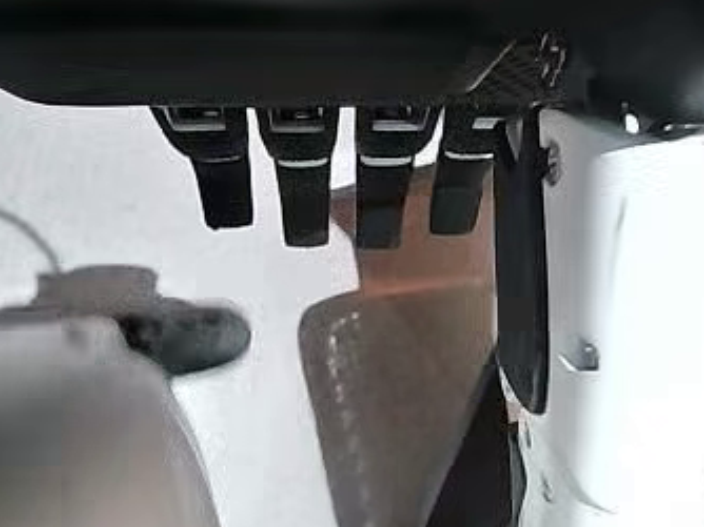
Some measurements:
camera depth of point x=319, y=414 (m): 0.664
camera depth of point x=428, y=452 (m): 0.707
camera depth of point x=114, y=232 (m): 0.606
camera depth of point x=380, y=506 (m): 0.681
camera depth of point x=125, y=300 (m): 0.603
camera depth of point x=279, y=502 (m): 0.642
